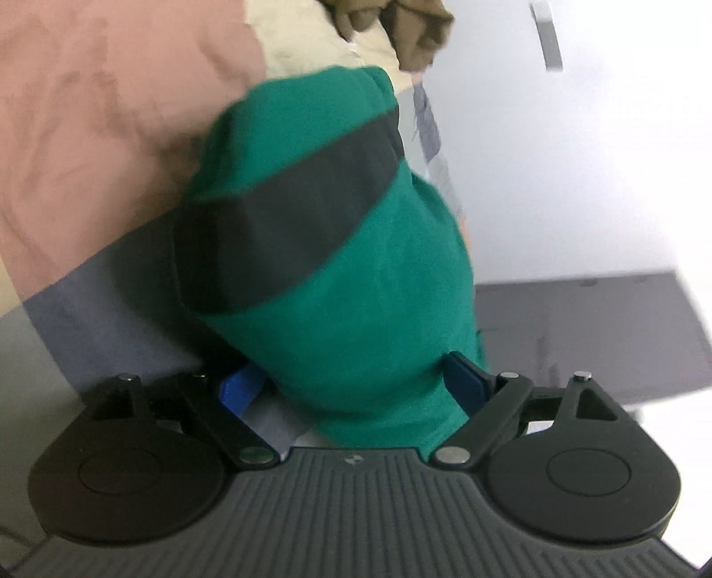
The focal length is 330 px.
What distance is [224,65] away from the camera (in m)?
0.13

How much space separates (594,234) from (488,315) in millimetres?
843

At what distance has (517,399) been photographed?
0.08 meters

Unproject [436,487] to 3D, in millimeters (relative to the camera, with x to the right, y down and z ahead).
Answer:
(15, 38, 52)

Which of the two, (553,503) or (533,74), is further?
(533,74)

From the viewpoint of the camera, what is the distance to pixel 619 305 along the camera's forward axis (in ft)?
4.78

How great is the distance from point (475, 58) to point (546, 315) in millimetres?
1423

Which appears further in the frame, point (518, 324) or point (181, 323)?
point (518, 324)

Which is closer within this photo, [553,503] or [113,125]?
[553,503]

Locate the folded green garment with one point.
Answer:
(338, 249)

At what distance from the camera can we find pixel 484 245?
189.9cm

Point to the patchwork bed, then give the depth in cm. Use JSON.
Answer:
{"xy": [103, 125], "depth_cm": 7.9}

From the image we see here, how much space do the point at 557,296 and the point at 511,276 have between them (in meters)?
0.34

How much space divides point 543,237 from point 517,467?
2012 mm

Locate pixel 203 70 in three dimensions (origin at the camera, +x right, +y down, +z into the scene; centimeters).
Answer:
(-7.1, -9.8, 11.7)

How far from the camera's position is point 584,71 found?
42.05 inches

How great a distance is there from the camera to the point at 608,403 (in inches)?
2.76

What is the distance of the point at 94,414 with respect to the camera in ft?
0.21

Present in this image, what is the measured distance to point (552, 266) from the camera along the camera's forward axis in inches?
71.31
